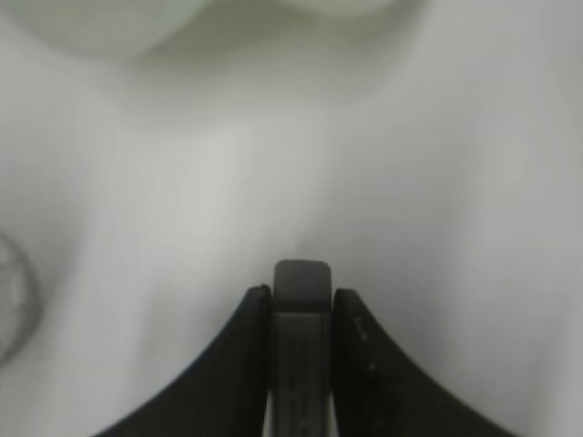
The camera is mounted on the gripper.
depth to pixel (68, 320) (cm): 15.7
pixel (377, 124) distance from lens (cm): 16.1
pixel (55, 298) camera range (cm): 15.7
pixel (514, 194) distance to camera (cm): 16.2
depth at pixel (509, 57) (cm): 16.2
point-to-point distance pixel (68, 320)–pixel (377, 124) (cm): 12.8
